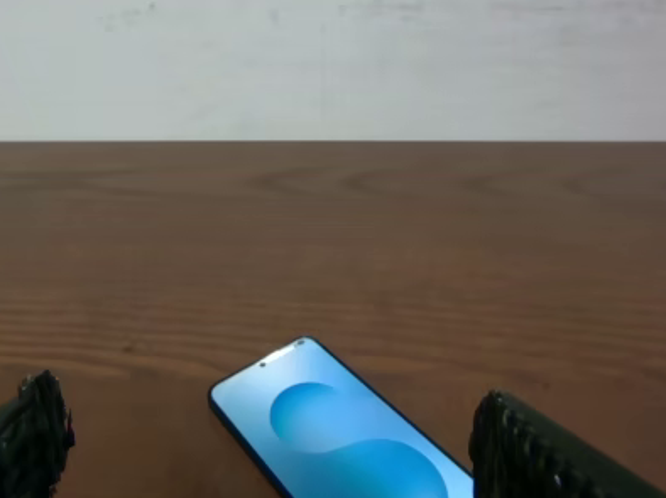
the phone @ x=357, y=470 camera depth: 26 cm.
Hand cam up/down from the gripper's centerline for the phone @ x=357, y=470: Down.
the phone @ x=357, y=470 left/right of gripper: Right.
